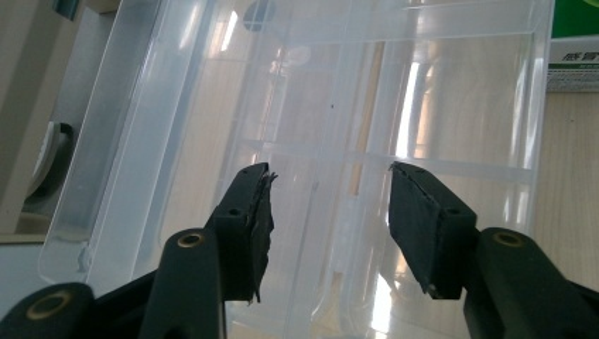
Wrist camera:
Q: Need depth of the spot at (28,127) from the camera. (in centimetres) A rough figure will do.
A: 104
Q: What is the depth value of the spot at (76,50)? (in centimetres) A rough figure will do.
A: 168
Q: Give the 3D distance separating the spot at (28,127) and the spot at (28,27). (in centimetres) A rough figure will do.
A: 33
Q: Is the spot at (562,180) more than 18cm from where the picture was taken?
A: Yep
Q: Work out how far the spot at (14,181) is from the camera's viewpoint. (in centimetres) A rough figure will do.
A: 102
